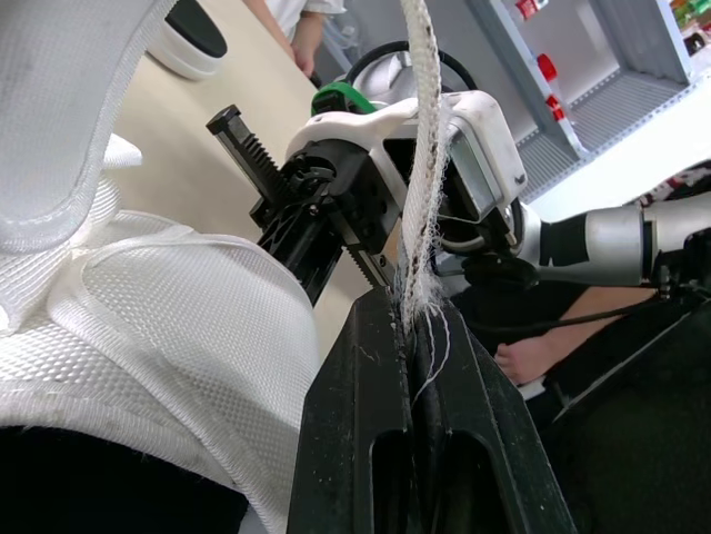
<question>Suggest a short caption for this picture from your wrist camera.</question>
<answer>Gripper pinching a frayed white strap</answer>
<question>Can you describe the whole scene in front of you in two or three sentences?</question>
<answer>Black gripper jaws are closed on the frayed end of a white woven strap, with white mesh fabric items to the left. Beyond them is another robot arm with a white and black gripper assembly over a pale tabletop. People's arms are partly visible, and grey shelving with some red items stands in the background.</answer>
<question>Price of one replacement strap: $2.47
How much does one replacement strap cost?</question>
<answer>$2.47</answer>
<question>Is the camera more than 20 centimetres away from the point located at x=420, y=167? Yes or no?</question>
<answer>no</answer>
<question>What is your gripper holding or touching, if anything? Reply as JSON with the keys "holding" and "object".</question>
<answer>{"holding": true, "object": "frayed white woven strap"}</answer>
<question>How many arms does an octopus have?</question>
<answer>Eight</answer>
